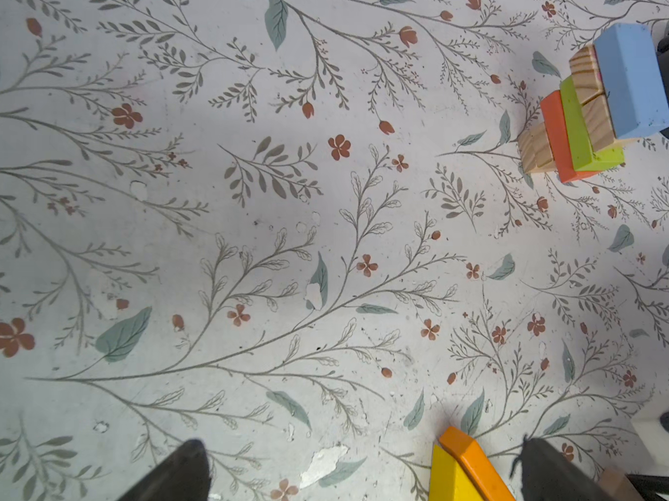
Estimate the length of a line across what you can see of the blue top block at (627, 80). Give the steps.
True size ≈ 3.2 cm
Opposite edges: (604, 86), (659, 73)
Size in the image = √((659 − 604)² + (86 − 73)²) = 57 px
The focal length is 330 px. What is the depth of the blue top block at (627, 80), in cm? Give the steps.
Depth = focal length × true size / size in the image = 330 × 3.2 / 57 = 18.5 cm
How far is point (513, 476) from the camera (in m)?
0.25
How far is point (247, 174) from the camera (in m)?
0.21
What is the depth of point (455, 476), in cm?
20.3
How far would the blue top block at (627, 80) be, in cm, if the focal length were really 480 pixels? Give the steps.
Depth = focal length × true size / size in the image = 480 × 3.2 / 57 = 26.9 cm
